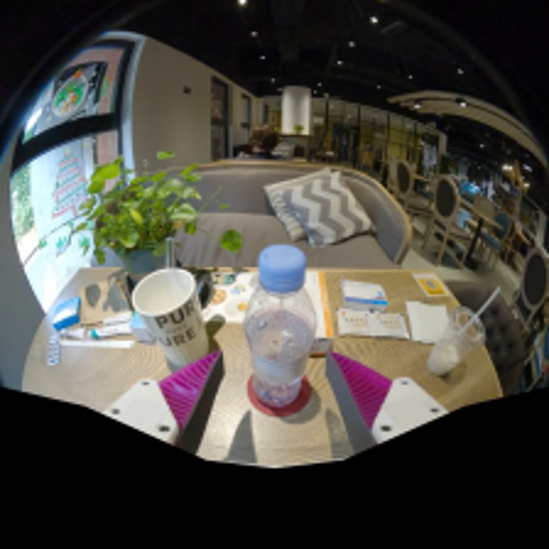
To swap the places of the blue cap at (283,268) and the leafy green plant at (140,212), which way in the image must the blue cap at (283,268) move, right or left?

left

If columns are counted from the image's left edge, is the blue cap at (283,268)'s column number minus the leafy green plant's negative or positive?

positive

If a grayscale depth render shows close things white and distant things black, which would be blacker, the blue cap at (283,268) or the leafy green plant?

the leafy green plant

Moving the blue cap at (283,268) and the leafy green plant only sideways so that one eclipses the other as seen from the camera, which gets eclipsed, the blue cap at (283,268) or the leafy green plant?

the leafy green plant

